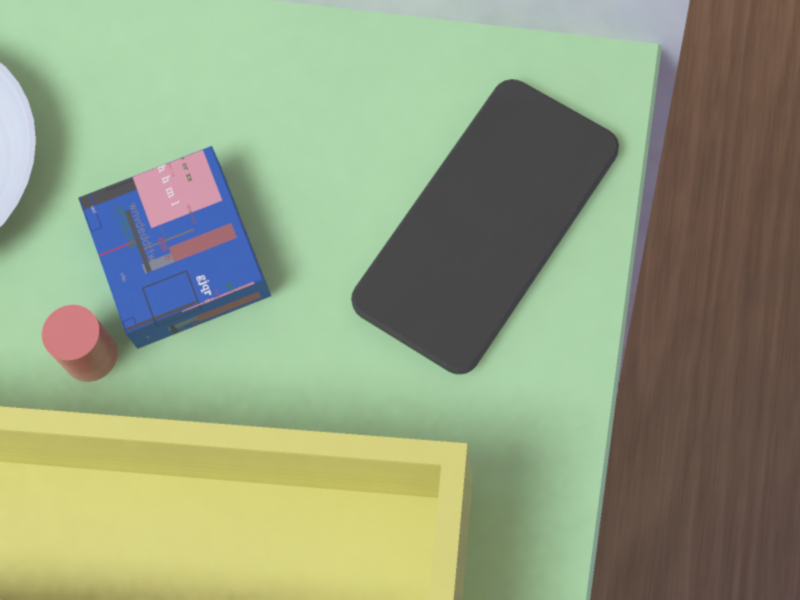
In the real scene, the box at (173, 247) and the phone at (485, 226) are separated by 0.158m, point to point.
The point at (92, 505) and the cylinder at (79, 343) sit about 0.081m from each other.
The scene depth at the box at (173, 247) is 0.825m.
Taking depth into account, the point at (382, 334) and the point at (72, 230) are 0.174m apart.
The camera is separated from the phone at (485, 226) by 0.836m.
The range from the camera to the point at (92, 505) is 0.810m.
